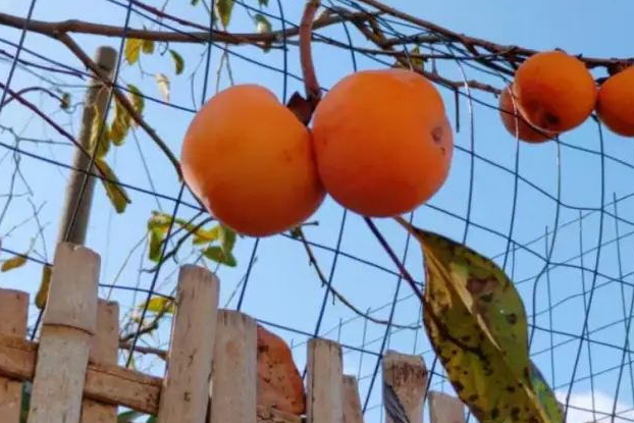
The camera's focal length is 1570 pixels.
**Question:** How far into the scene is the small persimmon at column 381, row 142, counting from the camera?
(a) 700 mm (b) 1027 mm
**Answer:** (a) 700 mm

**Question:** Depth order question: does the ripe orange fruit at column 251, row 162 come after the green leaf at column 488, row 354 going away from the camera?
(a) No (b) Yes
**Answer:** (a) No

**Question:** Quick one: pixel column 292, row 380 nearer the lens than pixel column 465, row 278?
(a) No (b) Yes
**Answer:** (a) No

**Question:** What's the as-the-crow-flies distance from the small persimmon at column 381, row 142 to the green leaf at column 488, row 354?
(a) 177 mm (b) 93 mm
**Answer:** (a) 177 mm

**Question:** Between pixel column 334, row 143 and pixel column 487, row 376, which is at greater depth?
(a) pixel column 334, row 143 (b) pixel column 487, row 376
**Answer:** (b) pixel column 487, row 376

**Question:** How long would a straight line from pixel column 487, row 376 to the ripe orange fruit at column 251, row 162 be?
(a) 68 mm (b) 204 mm (c) 118 mm
**Answer:** (b) 204 mm

